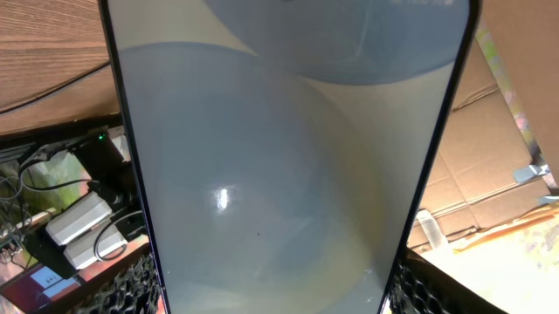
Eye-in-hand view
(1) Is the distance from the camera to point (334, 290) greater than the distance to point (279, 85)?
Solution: Yes
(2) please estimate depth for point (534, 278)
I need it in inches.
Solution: 36.3
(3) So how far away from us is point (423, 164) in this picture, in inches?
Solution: 2.8
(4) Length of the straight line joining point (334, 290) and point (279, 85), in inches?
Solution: 2.6
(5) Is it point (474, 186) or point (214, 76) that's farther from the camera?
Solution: point (474, 186)
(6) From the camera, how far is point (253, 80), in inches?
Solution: 2.6
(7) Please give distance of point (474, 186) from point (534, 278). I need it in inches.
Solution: 15.0
